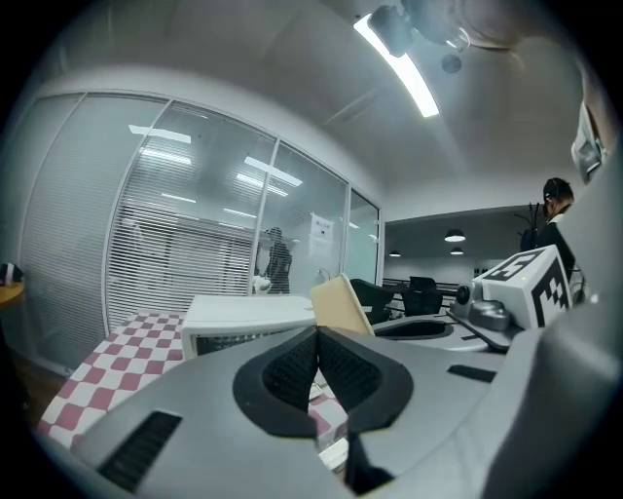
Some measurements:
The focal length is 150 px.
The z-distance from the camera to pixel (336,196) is one hundred seventy-one centimetres.
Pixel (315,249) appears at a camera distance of one hundred forty-eight centimetres.
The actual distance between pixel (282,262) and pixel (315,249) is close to thirty-nine centimetres.
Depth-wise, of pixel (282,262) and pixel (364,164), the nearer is pixel (282,262).
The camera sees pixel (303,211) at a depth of one hundred forty centimetres.
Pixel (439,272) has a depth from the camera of three hundred ninety-six centimetres.
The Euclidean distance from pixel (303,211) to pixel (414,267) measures five hundred nine centimetres.
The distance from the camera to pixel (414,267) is four hundred sixty-seven centimetres.
